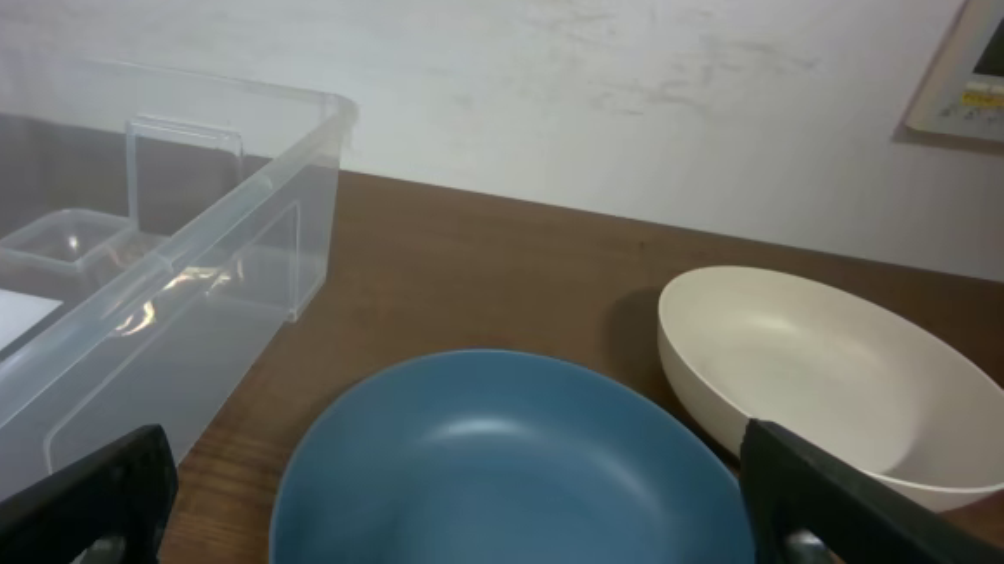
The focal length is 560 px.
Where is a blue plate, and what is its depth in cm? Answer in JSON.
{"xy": [500, 459], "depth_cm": 30.9}
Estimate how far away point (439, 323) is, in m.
0.413
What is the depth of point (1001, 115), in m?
0.489
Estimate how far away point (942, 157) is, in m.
0.522
